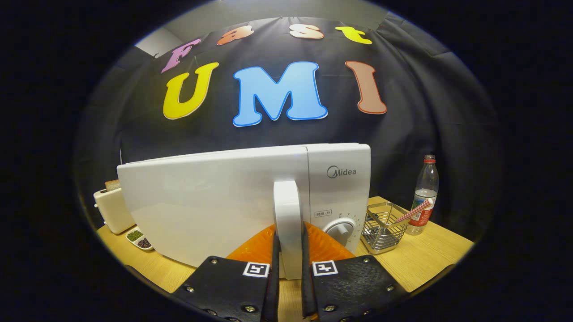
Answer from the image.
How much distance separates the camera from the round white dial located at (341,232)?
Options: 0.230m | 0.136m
0.136m
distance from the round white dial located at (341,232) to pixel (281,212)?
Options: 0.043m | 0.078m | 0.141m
0.078m
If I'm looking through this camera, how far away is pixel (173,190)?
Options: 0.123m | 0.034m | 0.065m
0.123m
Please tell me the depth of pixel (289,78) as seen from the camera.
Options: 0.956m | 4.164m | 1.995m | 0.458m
0.458m
